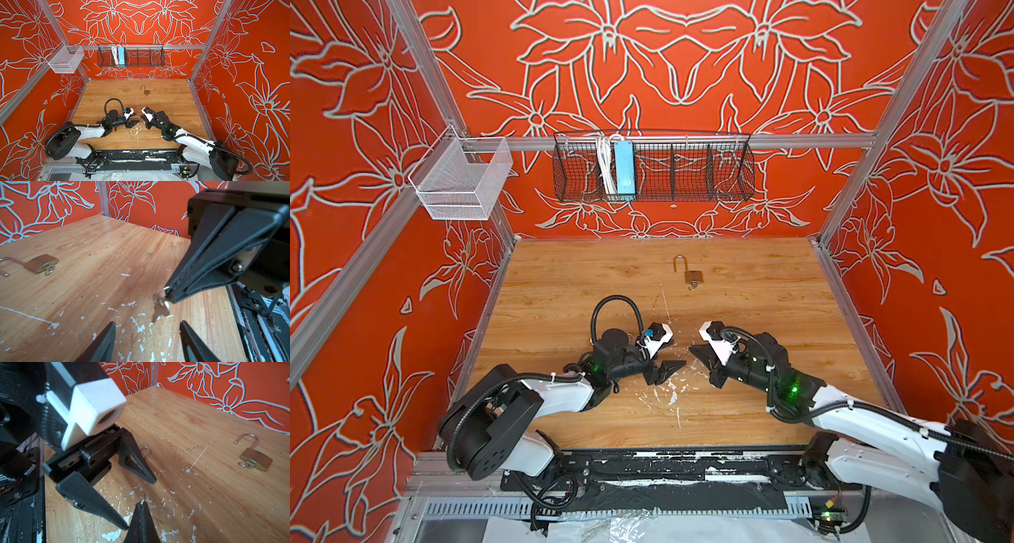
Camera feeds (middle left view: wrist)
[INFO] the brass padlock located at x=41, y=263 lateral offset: left by 28.1cm
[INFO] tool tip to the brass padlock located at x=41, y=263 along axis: 19.0cm
